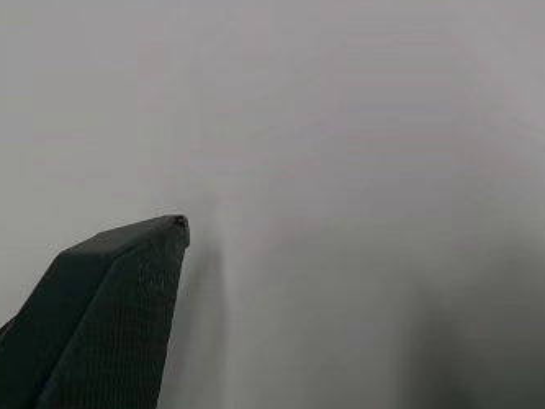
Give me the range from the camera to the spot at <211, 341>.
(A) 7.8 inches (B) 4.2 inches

B

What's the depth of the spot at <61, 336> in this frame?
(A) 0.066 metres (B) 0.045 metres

A

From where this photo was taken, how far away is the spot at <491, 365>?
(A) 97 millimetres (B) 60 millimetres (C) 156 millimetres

A

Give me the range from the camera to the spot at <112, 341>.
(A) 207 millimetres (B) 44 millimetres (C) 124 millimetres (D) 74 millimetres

D

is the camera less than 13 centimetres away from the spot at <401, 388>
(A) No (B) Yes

B

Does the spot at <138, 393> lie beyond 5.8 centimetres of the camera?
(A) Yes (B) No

A

